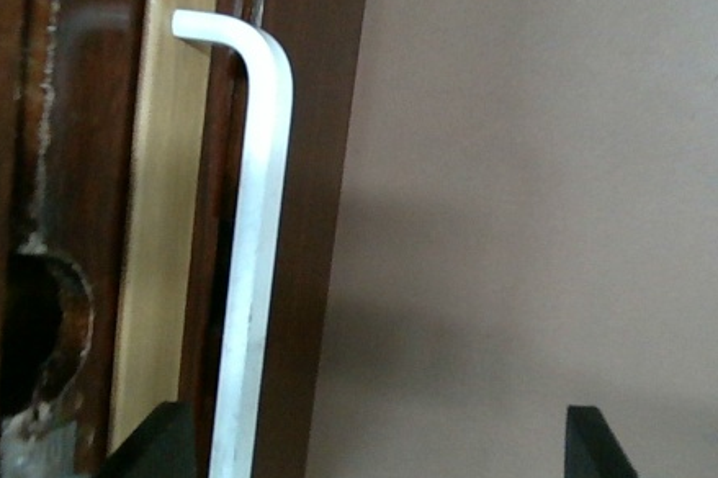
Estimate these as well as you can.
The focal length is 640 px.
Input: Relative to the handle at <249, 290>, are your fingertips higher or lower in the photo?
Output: lower
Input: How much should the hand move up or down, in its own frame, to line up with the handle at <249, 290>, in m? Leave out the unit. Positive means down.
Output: -0.037
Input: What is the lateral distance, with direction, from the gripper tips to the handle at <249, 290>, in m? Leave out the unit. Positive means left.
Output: 0.035
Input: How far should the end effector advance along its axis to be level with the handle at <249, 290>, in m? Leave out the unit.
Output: 0.010
